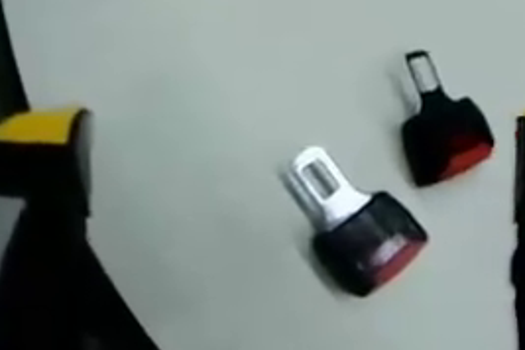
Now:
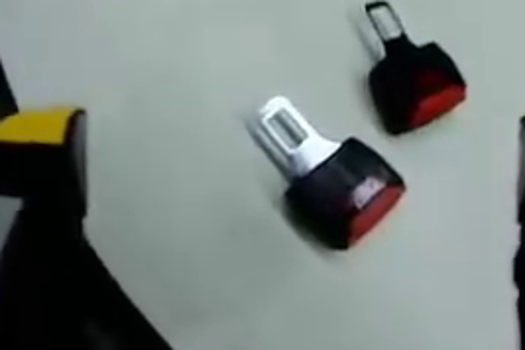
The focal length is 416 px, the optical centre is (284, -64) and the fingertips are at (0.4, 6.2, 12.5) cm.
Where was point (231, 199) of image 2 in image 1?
[254, 242]
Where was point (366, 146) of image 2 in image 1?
[395, 199]
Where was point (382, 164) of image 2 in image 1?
[408, 217]
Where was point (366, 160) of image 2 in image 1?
[395, 214]
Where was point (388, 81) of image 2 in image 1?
[421, 135]
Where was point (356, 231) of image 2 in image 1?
[378, 280]
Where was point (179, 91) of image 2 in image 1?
[211, 133]
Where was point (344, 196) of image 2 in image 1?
[371, 249]
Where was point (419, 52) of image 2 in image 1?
[454, 105]
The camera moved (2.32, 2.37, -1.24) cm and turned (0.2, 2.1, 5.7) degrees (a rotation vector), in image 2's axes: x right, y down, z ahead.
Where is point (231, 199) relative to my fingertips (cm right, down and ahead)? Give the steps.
Match in image 1: (254, 242)
Lens distortion: too large to triangulate
Estimated depth ≈ 18.1 cm
Right of the camera ≈ -2.8 cm
Down from the camera ≈ 13.5 cm
From the fingertips = (right, down, depth) - fingertips = (-2.8, 13.5, 18.1) - (0.4, 6.2, 12.5) = (-3.2, 7.3, 5.6) cm
Between the fingers? no
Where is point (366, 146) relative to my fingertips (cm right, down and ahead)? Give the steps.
Match in image 1: (395, 199)
Lens distortion: too large to triangulate
Estimated depth ≈ 19.4 cm
Right of the camera ≈ 4.3 cm
Down from the camera ≈ 10.9 cm
From the fingertips = (right, down, depth) - fingertips = (4.3, 10.9, 19.4) - (0.4, 6.2, 12.5) = (3.9, 4.7, 6.9) cm
Between the fingers? no
